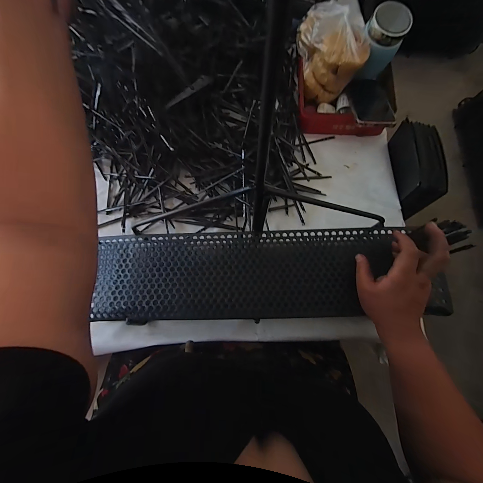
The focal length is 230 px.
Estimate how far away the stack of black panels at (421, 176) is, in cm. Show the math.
Opposite edges: (406, 118), (426, 207)
Actual size ≈ 18.0 cm
Apparent size = √((426 − 406)² + (207 − 118)²) = 91 px
Distance = focal length × actual size ÷ apparent size = 230 × 18.0 ÷ 91 = 45.5 cm
